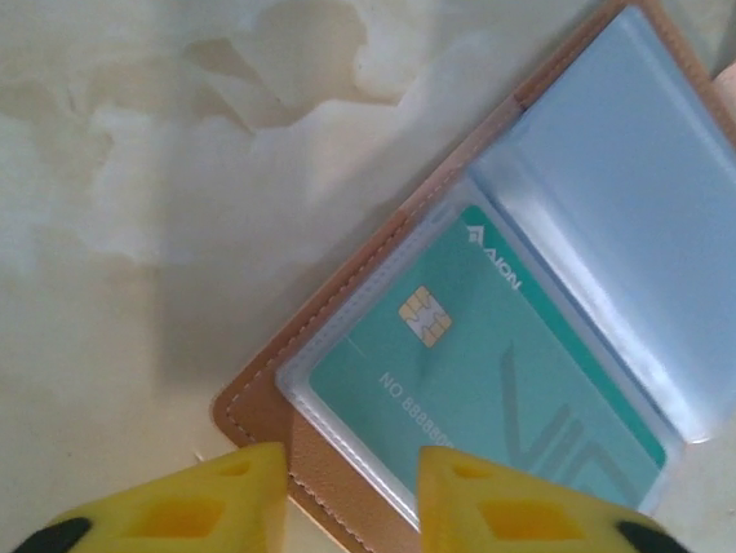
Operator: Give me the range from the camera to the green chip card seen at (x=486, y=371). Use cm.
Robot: About 11.1cm.
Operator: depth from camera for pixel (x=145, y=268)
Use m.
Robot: About 0.095m.
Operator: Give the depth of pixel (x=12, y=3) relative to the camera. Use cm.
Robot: About 8.9cm.
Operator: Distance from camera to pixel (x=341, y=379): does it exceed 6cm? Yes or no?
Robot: Yes.
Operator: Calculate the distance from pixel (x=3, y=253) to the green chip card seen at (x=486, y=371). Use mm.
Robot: About 96mm.
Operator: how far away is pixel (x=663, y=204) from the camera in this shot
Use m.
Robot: About 0.134m.
